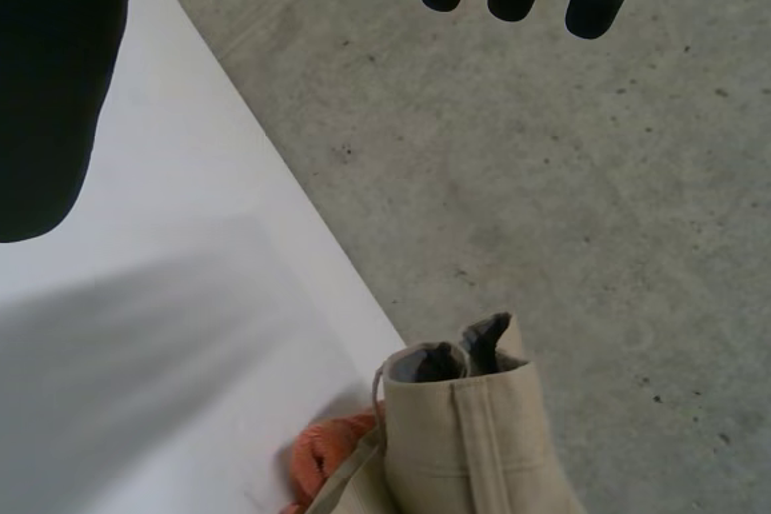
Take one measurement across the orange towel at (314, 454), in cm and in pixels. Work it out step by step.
Physical span ≈ 2.6 cm
Opposite edges: (296, 440), (334, 471)
Span in the image = √((334 - 296)² + (471 - 440)²) = 49 px
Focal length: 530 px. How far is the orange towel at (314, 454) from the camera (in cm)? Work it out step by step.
Distance = focal length · physical span / span in the image = 530 · 2.6 / 49 = 28.1 cm
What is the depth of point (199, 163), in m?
0.465
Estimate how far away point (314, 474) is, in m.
0.285
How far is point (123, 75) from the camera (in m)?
0.445
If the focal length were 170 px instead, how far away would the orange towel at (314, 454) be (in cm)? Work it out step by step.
Distance = focal length · physical span / span in the image = 170 · 2.6 / 49 = 9.0 cm
